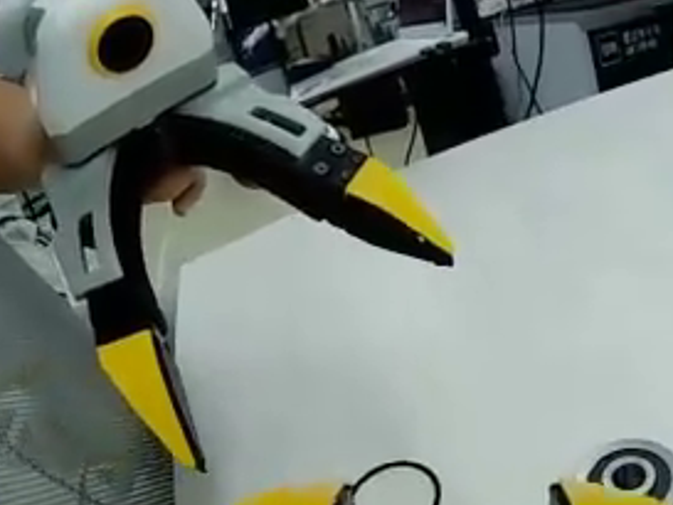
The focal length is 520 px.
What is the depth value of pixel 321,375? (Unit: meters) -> ~0.305 meters
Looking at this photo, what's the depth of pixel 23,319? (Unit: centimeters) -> ~27.8 centimeters
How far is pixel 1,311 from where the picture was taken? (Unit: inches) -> ~10.5 inches
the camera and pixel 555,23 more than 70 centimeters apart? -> yes
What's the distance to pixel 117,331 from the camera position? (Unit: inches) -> ~6.3 inches
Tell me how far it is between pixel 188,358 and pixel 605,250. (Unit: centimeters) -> ~30.8 centimeters
